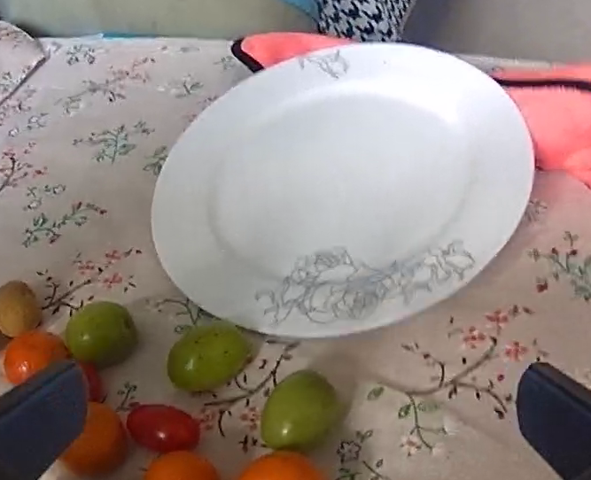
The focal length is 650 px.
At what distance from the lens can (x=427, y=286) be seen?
285 millimetres

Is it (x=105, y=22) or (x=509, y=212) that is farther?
(x=105, y=22)

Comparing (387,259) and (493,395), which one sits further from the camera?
(387,259)

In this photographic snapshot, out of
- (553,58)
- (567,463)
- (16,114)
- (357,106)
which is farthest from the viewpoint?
(553,58)

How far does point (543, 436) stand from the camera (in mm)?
112

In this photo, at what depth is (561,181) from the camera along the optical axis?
34.4 cm

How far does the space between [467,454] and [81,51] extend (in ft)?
1.507

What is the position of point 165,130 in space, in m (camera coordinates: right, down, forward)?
(-0.088, -0.074, 0.437)

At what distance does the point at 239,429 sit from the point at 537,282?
15.4cm

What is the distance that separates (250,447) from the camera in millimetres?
262

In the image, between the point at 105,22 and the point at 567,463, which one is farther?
the point at 105,22

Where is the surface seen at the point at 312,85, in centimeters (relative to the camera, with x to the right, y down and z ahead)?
(1.0, -9.5, 39.8)

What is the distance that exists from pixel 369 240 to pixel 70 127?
0.255m

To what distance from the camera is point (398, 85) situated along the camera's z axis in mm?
382

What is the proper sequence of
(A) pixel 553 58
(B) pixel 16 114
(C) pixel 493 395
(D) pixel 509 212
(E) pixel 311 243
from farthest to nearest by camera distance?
(A) pixel 553 58, (B) pixel 16 114, (E) pixel 311 243, (D) pixel 509 212, (C) pixel 493 395

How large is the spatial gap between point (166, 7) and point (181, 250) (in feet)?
0.898

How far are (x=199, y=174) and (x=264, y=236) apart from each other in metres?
0.062

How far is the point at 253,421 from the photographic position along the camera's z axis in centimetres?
27.2

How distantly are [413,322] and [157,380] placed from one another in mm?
119

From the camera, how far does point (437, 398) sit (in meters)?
0.265

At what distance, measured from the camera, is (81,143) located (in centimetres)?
44.2

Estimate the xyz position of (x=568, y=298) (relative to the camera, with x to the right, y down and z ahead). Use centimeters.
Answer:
(12.7, 2.8, 28.9)

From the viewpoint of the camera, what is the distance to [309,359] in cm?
28.5
